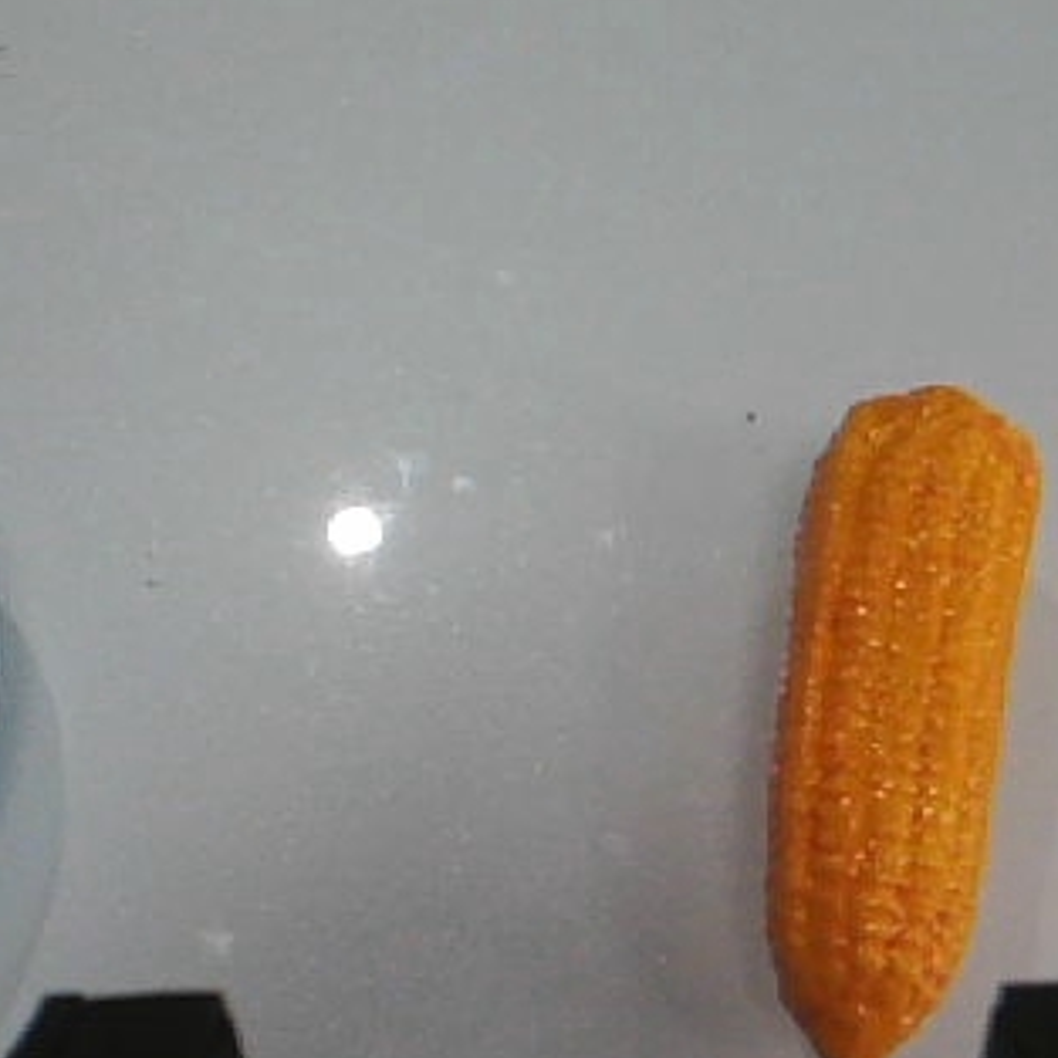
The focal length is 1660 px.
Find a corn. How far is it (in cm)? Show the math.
Pixel: (917, 515)
Edges: (780, 713), (998, 745)
Size in the image = √((998 - 780)² + (745 - 713)²) = 220 px
Actual size ≈ 4.0 cm
Distance = focal length × actual size / size in the image = 1660 × 4.0 / 220 = 30.2 cm
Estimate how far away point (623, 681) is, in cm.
35.3
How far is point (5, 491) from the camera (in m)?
0.386
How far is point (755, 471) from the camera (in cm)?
37.4
